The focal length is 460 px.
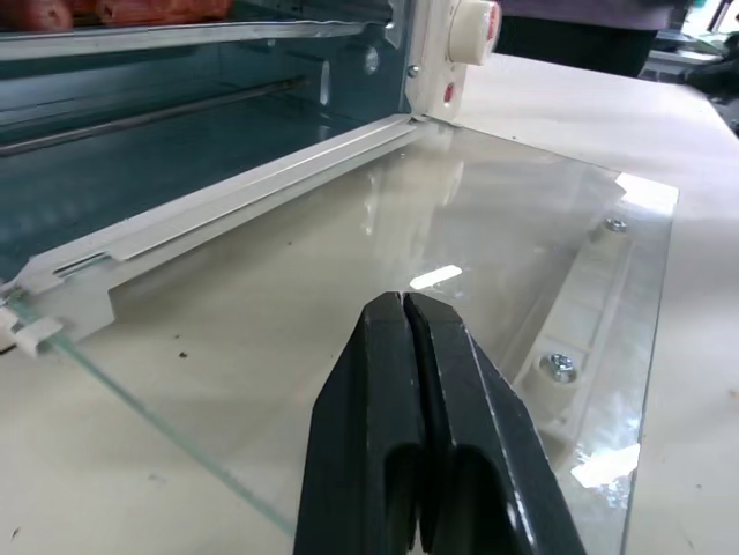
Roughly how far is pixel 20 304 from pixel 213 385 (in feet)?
0.20

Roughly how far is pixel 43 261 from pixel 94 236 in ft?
0.06

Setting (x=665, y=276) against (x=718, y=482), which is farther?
(x=665, y=276)

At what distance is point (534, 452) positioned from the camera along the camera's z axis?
60 mm

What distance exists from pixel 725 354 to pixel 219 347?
214 mm

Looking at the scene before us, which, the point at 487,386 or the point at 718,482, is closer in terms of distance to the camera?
the point at 487,386

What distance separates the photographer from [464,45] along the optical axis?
0.968ft

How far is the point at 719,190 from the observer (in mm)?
349

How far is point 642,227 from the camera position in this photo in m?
0.28

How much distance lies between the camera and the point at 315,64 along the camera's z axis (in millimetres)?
326

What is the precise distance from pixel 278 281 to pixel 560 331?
12.0cm

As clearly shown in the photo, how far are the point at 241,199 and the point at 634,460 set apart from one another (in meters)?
0.17

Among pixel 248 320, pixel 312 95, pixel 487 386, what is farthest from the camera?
pixel 312 95

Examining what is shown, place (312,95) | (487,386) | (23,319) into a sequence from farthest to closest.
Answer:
(312,95) → (23,319) → (487,386)

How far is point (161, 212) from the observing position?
6.48 inches

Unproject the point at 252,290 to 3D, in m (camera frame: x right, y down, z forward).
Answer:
(-0.050, 0.005, 0.196)

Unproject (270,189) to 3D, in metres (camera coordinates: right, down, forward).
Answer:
(-0.042, -0.038, 0.194)

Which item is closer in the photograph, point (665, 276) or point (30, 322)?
point (30, 322)

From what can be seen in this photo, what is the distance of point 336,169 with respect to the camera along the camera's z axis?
0.24 meters

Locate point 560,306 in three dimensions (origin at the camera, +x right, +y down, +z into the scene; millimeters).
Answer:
(82, 12, 195)

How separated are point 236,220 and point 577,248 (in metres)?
0.17

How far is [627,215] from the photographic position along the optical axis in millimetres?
289

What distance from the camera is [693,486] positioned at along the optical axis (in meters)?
0.14
